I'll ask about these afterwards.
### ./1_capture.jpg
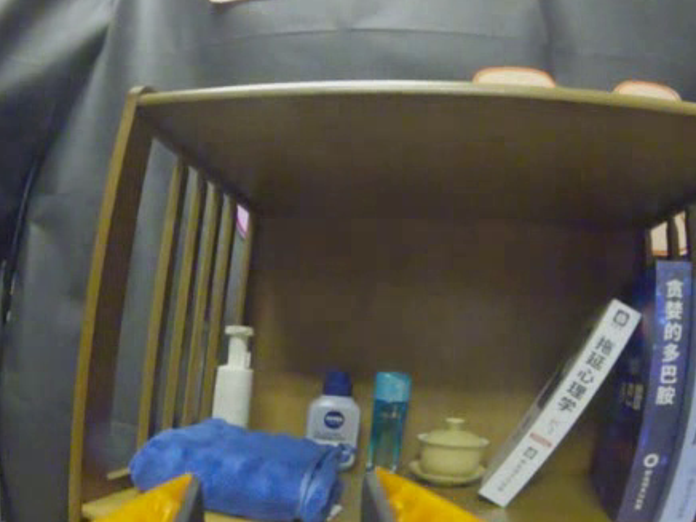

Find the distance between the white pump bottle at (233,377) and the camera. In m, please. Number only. 0.563
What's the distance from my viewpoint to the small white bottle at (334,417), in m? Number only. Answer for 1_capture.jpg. 0.567
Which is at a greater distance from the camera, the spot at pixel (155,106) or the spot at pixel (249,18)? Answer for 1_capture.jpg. spot at pixel (249,18)
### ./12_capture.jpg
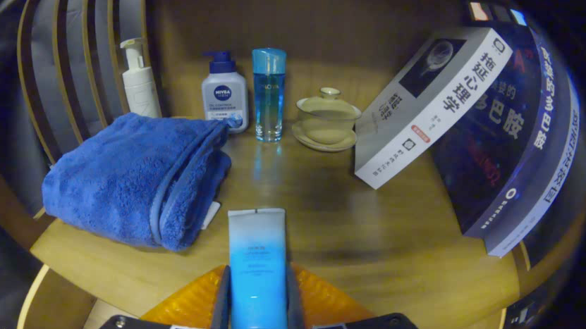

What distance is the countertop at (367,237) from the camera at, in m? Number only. 0.181
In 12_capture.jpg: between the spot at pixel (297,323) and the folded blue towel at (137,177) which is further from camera folded blue towel at (137,177)
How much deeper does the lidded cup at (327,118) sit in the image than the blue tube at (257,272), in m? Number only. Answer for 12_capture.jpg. 0.138
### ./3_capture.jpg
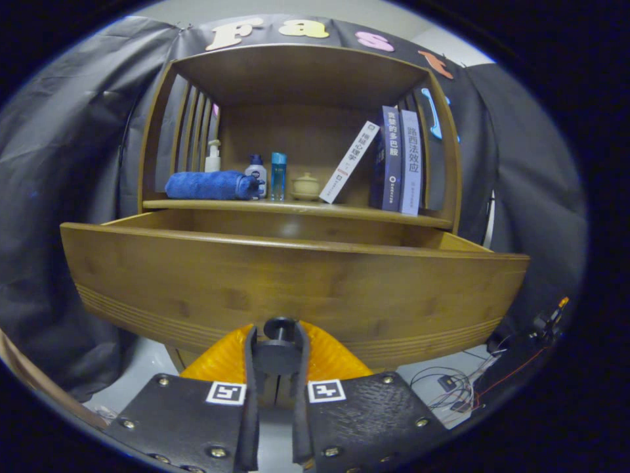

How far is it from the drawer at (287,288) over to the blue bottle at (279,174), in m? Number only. 0.458
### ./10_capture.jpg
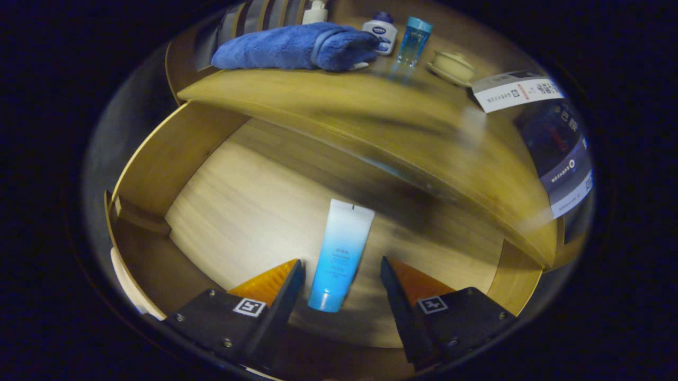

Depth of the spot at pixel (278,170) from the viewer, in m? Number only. 0.193
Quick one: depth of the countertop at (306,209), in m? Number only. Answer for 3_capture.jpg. 0.292
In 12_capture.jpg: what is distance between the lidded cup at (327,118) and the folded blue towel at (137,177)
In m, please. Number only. 0.201
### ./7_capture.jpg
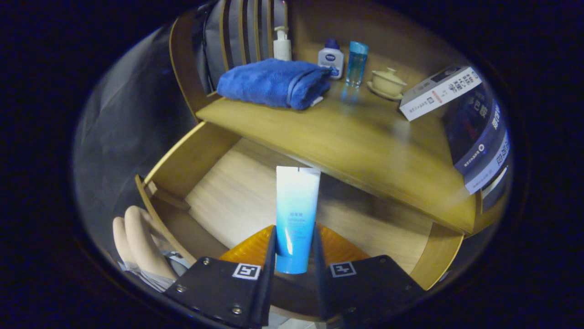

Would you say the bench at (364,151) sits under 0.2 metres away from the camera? yes
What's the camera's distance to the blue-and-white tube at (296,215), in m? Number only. 0.127
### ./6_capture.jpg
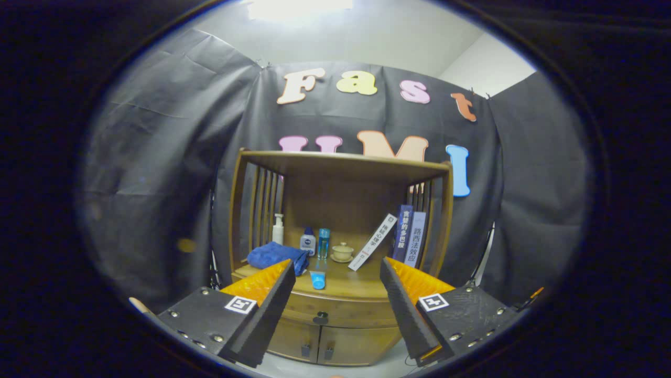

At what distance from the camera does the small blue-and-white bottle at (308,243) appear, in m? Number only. 0.633
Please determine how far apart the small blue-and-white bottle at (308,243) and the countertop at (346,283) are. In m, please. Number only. 0.256
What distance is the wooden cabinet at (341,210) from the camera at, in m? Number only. 0.707
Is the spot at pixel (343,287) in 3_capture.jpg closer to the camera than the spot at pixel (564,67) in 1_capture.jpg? yes
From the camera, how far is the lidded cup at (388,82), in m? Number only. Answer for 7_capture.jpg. 0.197
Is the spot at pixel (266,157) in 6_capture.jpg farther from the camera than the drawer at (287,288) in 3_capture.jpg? yes
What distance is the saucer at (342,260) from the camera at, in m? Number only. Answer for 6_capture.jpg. 0.588
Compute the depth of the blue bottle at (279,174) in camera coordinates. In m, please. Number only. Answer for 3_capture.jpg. 0.529
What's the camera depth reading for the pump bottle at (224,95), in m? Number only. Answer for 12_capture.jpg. 0.276
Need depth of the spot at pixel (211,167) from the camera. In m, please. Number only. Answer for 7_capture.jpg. 0.278
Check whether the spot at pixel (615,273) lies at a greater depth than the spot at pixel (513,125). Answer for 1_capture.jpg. yes
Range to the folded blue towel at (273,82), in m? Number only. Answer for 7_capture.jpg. 0.158
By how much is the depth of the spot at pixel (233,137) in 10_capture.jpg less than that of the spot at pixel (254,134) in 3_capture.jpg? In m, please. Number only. 0.369
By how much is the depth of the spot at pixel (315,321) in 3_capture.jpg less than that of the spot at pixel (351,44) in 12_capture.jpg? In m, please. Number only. 0.144
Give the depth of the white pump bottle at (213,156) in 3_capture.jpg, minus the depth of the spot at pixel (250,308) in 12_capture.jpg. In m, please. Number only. 0.395
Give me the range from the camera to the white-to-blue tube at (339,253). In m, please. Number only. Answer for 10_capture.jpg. 0.133
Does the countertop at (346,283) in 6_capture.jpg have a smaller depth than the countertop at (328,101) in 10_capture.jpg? no
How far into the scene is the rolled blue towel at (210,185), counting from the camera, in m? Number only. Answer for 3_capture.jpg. 0.330
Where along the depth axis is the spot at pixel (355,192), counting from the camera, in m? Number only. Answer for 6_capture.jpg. 0.709
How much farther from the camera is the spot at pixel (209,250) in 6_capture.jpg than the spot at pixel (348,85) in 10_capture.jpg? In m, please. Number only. 0.533
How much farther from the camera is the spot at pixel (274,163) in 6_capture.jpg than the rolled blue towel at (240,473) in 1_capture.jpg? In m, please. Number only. 0.119
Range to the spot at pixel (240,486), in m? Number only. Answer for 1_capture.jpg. 0.357
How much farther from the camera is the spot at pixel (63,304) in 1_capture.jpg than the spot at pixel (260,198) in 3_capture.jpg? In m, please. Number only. 0.115
